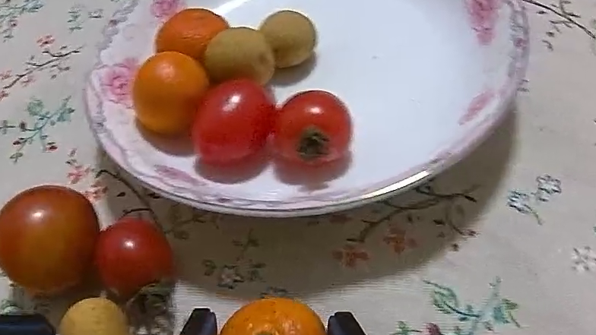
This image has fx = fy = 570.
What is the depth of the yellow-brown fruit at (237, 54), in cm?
23.5
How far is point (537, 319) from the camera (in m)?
0.170
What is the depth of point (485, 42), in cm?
21.8
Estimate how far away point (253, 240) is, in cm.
21.0
